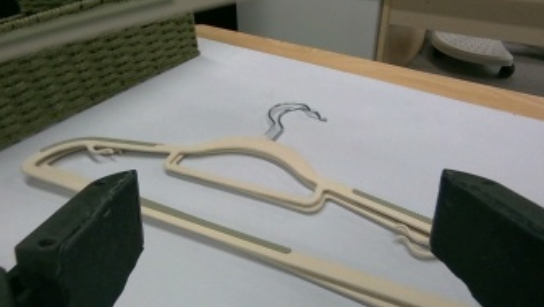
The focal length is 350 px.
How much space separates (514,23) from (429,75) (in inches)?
39.51

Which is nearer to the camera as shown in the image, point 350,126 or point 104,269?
point 104,269

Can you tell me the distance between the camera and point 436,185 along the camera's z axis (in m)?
0.303

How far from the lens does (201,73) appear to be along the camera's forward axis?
0.505 m

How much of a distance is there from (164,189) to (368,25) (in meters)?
1.398

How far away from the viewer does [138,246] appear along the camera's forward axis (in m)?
0.091

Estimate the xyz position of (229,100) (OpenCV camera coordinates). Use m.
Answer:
(-0.054, -0.065, 0.438)

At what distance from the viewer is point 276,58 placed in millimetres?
530

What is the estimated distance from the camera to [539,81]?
1659 millimetres

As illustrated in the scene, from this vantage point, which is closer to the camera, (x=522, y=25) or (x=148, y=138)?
(x=148, y=138)

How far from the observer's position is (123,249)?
83 millimetres

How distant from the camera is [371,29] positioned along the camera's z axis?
1.499m

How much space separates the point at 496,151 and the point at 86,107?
46.0cm

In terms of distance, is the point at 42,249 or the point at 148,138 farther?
the point at 148,138

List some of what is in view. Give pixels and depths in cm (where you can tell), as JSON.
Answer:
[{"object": "blurred bar", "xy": [73, 23]}, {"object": "green woven basket", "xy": [34, 75], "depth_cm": 38.0}]

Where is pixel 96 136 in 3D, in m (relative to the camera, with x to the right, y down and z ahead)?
(-0.200, -0.019, 0.390)

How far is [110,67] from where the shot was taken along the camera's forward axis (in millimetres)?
449

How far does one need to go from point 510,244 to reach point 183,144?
0.330 meters
